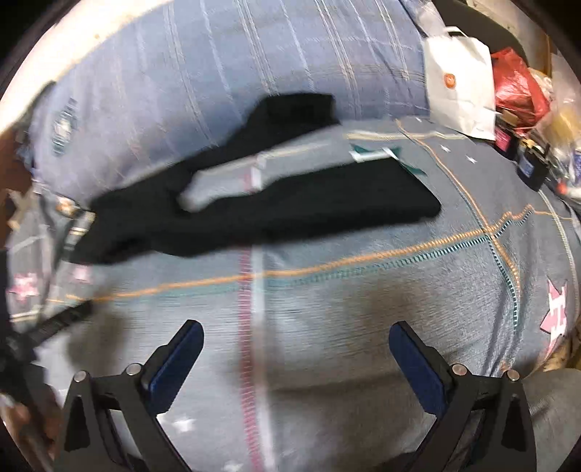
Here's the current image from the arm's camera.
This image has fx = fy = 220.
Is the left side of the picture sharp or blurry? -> Blurry
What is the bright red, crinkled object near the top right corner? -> A plastic bag
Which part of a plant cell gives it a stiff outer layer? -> The cell wall
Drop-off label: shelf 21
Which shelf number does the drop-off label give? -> Shelf 21
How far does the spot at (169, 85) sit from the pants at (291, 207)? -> 402 millimetres
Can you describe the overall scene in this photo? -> A dark garment that looks like a pair of pants lies spread out on a blue-grey patterned cover with colored stripes and stars. Bags and small dark containers sit toward the upper right. Black gripper fingers reach in from the bottom of the view.
